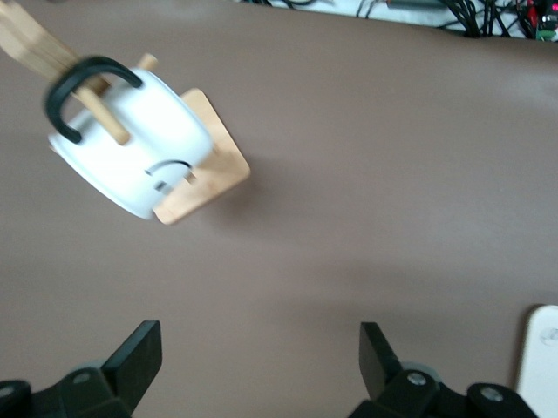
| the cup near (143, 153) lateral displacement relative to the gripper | 0.089 meters left |
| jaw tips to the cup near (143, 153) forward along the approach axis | 0.087 meters |
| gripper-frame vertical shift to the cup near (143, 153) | 0.098 meters up |
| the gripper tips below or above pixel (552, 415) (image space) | above |
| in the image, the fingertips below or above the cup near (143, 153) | below |
